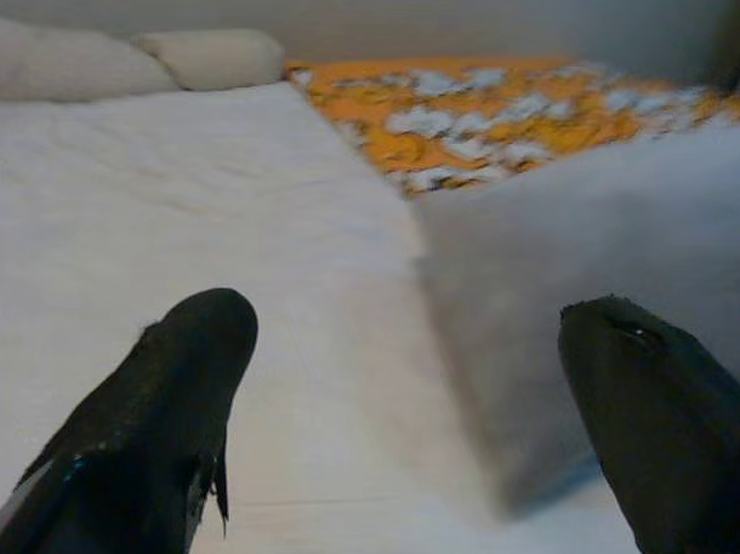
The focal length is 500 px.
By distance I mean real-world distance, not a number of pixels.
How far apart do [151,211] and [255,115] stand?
35.9 cm

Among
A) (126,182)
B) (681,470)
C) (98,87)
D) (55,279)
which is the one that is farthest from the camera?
(98,87)

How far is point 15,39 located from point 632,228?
3.541ft

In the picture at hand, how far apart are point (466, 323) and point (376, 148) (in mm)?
471

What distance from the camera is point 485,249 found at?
1.140 ft

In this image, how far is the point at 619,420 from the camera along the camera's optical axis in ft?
0.266

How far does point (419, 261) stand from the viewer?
0.508m

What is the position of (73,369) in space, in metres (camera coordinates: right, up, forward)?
(-0.225, -0.070, 0.374)

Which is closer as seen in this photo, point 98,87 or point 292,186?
point 292,186

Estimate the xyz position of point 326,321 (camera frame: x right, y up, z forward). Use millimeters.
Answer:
(-37, -39, 429)

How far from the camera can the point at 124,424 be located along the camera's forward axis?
0.196 ft

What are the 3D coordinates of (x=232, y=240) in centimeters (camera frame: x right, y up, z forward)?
(-14.9, 3.9, 53.7)

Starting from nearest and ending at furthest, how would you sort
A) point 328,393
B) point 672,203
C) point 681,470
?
1. point 681,470
2. point 672,203
3. point 328,393

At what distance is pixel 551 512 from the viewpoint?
0.292m

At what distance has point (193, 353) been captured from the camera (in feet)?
0.245

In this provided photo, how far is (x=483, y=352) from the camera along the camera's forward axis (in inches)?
12.70

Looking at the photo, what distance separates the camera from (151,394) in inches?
2.52

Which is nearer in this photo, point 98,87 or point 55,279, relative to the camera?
point 55,279

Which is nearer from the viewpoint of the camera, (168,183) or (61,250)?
(61,250)

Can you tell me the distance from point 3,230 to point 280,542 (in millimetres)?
479

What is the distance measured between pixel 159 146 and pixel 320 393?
0.561 metres

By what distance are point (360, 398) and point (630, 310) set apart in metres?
0.290

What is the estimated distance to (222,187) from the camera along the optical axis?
0.645 meters
